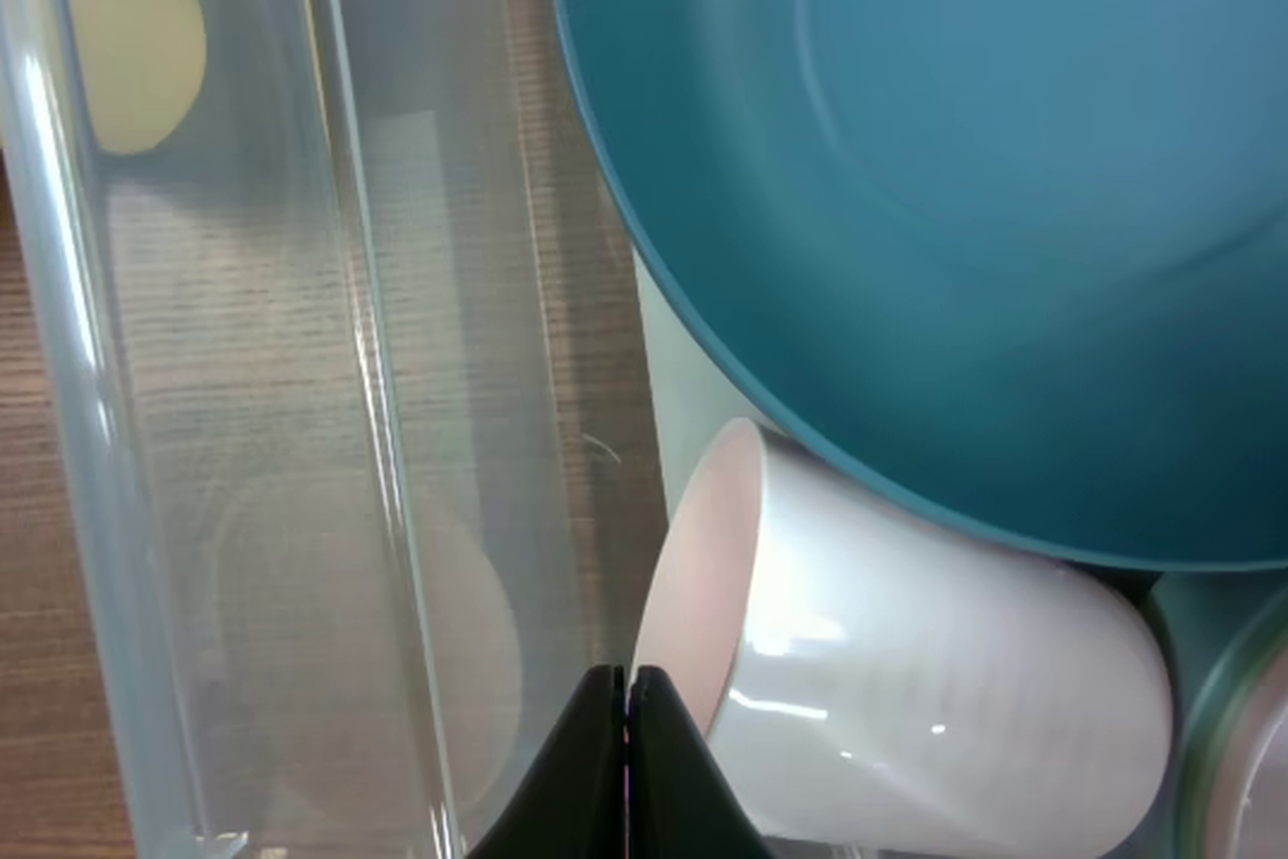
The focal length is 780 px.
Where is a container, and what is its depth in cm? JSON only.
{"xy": [310, 262], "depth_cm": 19.6}
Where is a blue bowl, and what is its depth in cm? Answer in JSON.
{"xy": [1013, 214], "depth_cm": 16.4}
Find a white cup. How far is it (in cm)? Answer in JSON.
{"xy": [917, 675], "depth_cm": 12.2}
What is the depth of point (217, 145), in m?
0.194
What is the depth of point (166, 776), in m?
0.212
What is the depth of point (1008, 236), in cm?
16.4
